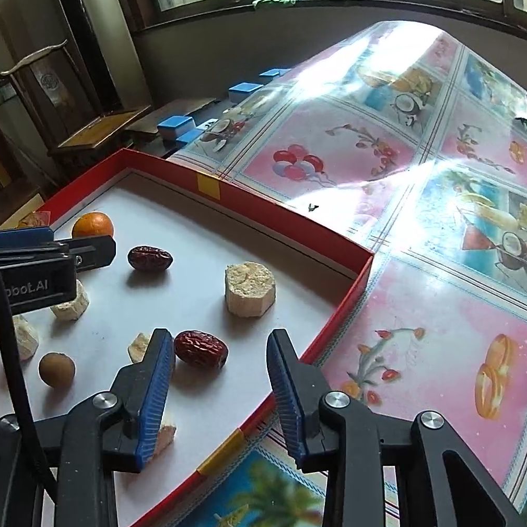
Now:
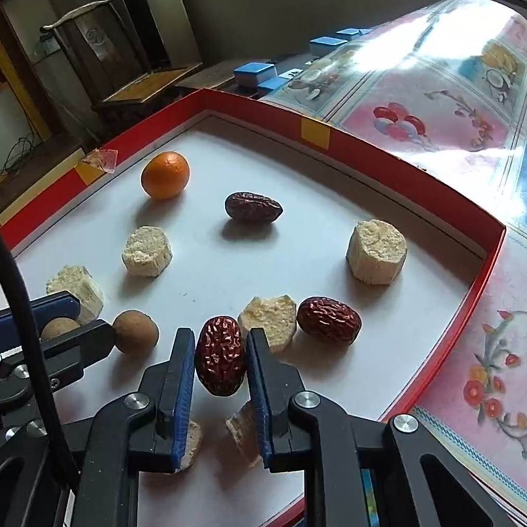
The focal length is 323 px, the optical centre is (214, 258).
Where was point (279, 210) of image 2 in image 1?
[169, 259]
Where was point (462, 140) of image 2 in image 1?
[362, 171]
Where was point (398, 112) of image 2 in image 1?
[298, 153]
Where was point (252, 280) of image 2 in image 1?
[149, 319]
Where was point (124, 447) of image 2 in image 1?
on the gripper
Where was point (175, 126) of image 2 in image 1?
[100, 184]
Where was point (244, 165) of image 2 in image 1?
[152, 219]
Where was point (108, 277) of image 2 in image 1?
[42, 320]
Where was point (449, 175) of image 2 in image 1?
[342, 207]
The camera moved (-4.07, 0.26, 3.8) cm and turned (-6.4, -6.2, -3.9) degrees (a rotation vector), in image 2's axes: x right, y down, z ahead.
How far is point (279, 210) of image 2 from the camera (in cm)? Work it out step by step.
Match in image 1: (169, 259)
Lens distortion: small
Without the rotation = (169, 259) rotated by (6.4, 6.2, 3.9) degrees = (205, 221)
Parallax in x = 205 - 279 = -74 px
Pixels from centre = 205 - 214 = -9 px
Depth = (focal length * move right - pixels from centre * move ahead) / parallax = (323 * (-4.07) - (-9) * 3.8) / (-74) = (-1314.61 - (-34.2)) / (-74) = -1280.41 / (-74) = 17.3 cm
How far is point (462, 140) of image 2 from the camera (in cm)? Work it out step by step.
Match in image 1: (362, 171)
Lens distortion: too large to triangulate
Depth ≈ 19.4 cm
